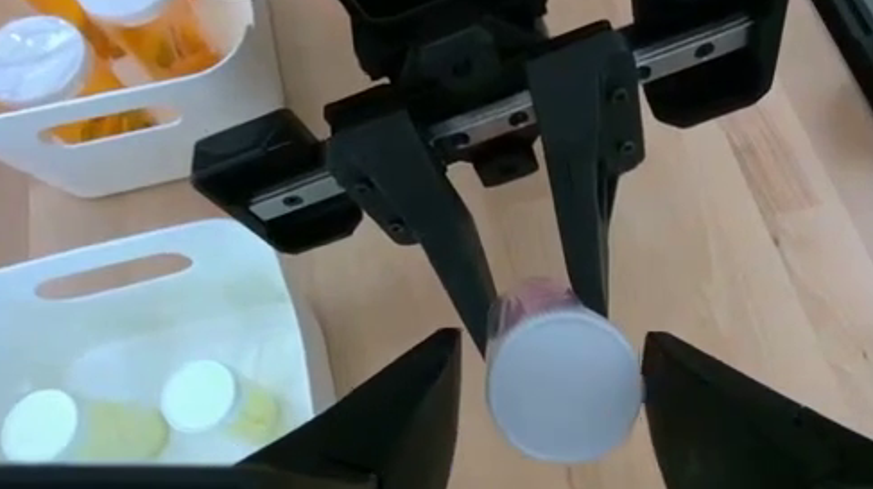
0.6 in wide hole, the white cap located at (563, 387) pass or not nope
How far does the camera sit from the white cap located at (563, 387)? around 0.096 m
